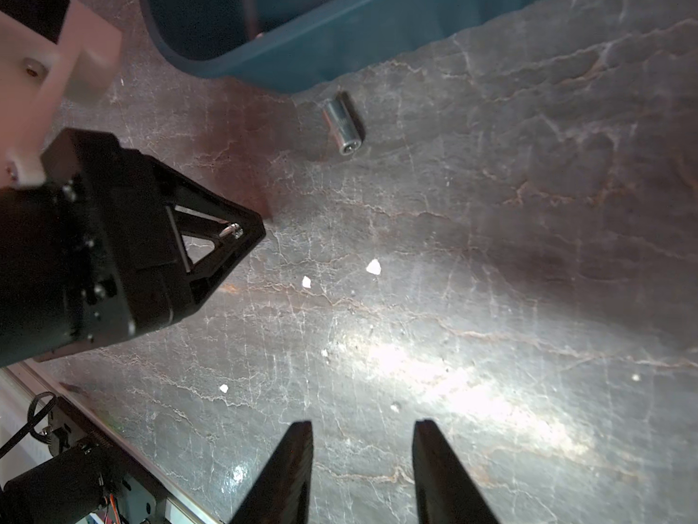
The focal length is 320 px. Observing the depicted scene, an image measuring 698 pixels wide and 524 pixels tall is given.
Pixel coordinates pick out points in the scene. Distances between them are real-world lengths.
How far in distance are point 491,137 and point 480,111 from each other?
0.013 metres

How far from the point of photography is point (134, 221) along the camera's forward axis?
0.360ft

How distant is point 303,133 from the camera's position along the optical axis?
0.197 meters

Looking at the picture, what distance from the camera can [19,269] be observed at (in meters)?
0.101

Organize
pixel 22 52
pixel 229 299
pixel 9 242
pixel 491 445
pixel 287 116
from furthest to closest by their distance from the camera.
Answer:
pixel 229 299 → pixel 287 116 → pixel 491 445 → pixel 22 52 → pixel 9 242

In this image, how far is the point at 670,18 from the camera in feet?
0.386

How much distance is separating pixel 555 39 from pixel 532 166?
0.050 m

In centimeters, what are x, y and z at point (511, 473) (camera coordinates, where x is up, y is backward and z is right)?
(-10.0, -16.2, 8.3)

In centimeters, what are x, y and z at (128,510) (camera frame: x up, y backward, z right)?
(-22.6, -31.9, -21.5)

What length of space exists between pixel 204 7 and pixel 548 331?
0.776 feet

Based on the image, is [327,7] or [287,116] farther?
[287,116]

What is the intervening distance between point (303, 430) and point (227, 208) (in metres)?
0.123

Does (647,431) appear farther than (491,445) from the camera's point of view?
No

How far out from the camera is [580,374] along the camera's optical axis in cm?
14.3

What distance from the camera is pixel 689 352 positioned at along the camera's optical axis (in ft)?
0.412

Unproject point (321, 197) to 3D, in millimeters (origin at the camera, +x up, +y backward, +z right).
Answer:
(37, -196, -17)

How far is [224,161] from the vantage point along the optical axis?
22.9 cm

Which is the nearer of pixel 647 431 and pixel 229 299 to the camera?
pixel 647 431

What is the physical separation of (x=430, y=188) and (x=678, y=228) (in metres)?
0.100

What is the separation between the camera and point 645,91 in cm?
12.3

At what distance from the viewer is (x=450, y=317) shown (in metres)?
0.168

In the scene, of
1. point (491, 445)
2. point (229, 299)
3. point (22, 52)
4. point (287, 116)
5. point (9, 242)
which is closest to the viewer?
point (9, 242)

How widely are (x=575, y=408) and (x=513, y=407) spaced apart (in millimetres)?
26
